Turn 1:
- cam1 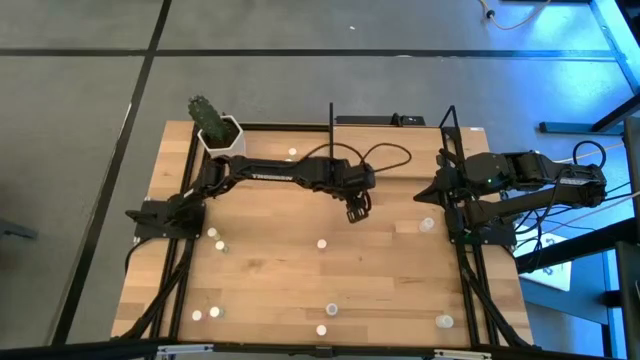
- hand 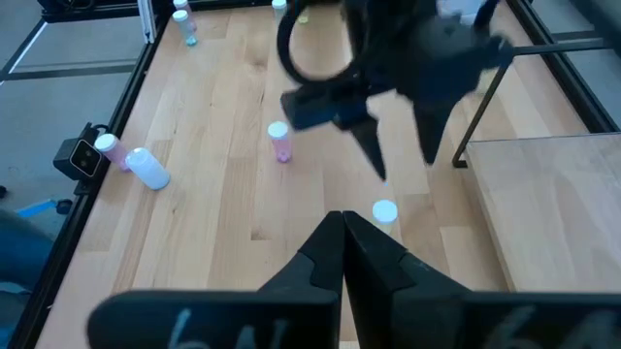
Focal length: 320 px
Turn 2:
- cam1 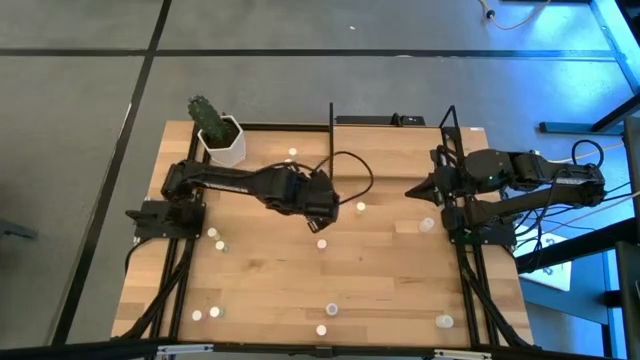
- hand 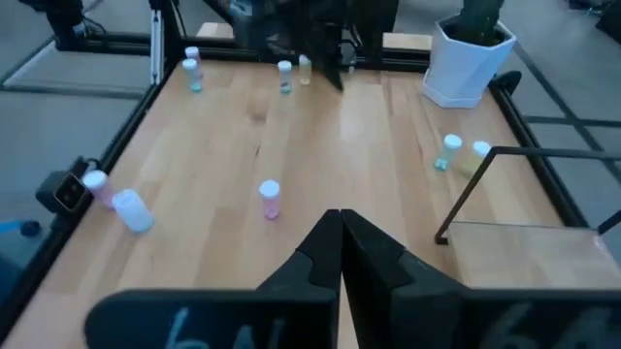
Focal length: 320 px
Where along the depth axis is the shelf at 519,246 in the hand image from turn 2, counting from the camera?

39.8 centimetres.

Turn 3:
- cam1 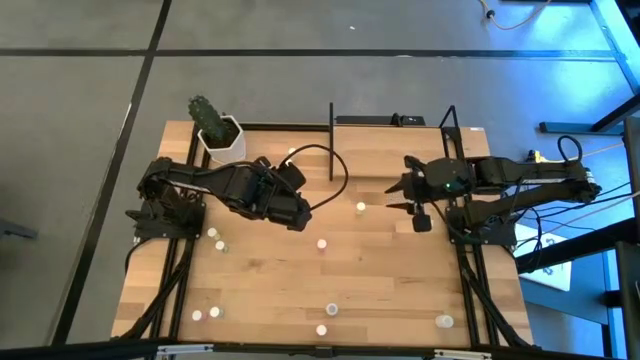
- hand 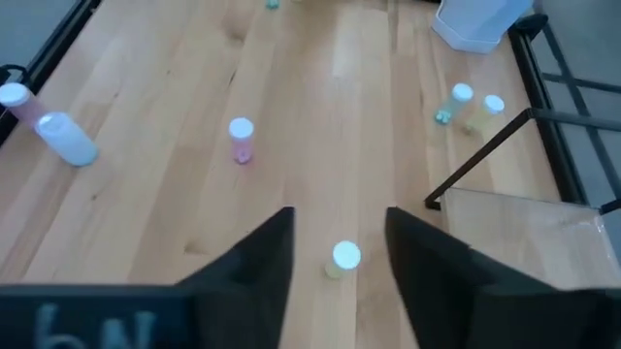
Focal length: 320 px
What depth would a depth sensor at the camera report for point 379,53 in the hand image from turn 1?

22.4 centimetres.

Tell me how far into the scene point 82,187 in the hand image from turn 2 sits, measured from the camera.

46.0 centimetres.

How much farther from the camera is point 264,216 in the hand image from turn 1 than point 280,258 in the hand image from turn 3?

33.1 centimetres.

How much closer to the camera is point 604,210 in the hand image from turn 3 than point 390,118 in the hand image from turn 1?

11.9 centimetres.

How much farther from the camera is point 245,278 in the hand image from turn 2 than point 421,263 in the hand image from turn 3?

32.2 centimetres.

